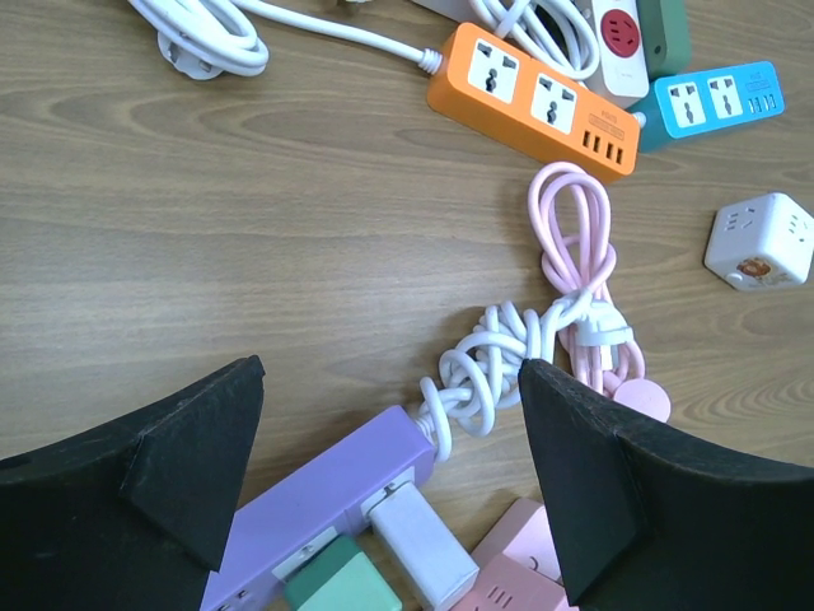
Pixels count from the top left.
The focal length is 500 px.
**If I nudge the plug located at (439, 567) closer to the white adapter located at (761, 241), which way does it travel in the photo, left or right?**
right

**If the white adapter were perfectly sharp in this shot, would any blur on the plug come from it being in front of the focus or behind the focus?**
in front of the focus

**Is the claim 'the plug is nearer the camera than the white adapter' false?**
no

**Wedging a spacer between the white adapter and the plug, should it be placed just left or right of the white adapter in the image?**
left

